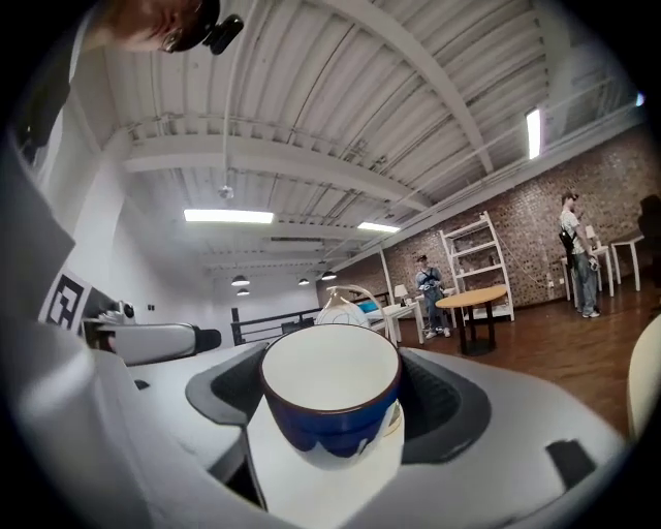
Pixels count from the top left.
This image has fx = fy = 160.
nearest to cam (the spot at pixel (290,198)|the spot at pixel (386,229)): The spot at pixel (290,198)
nearer item, the spot at pixel (244,207) vs the spot at pixel (331,167): The spot at pixel (331,167)
the spot at pixel (425,278) depth (from camera): 8.9 ft
estimated depth of the spot at pixel (192,315): 10.6 ft
the spot at pixel (432,282) camera range: 8.5 ft
distance between the spot at pixel (244,207) and the spot at pixel (290,198): 2.9 ft
